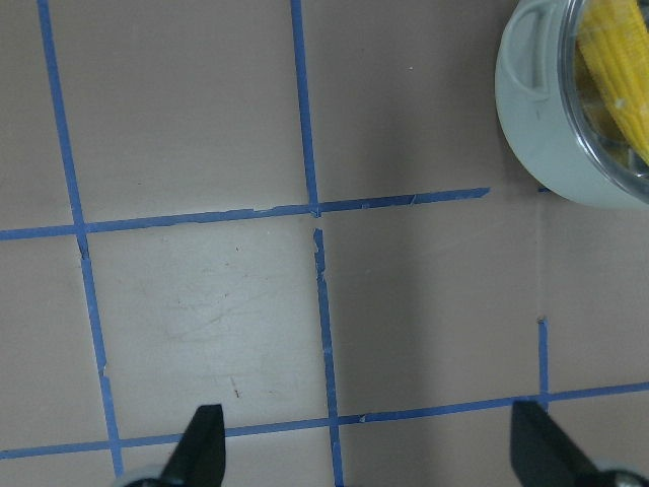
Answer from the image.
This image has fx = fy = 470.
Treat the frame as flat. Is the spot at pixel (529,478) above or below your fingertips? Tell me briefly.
The spot at pixel (529,478) appears below the fingertips in the frame.
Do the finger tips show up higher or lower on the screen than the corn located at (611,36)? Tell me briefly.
In the image, the finger tips appear lower than the corn located at (611,36).
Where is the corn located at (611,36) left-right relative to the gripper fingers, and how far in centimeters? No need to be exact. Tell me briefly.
22 centimetres to the right, more or less.
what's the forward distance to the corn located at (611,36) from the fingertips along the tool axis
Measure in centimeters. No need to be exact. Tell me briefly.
The corn located at (611,36): 25 centimetres.
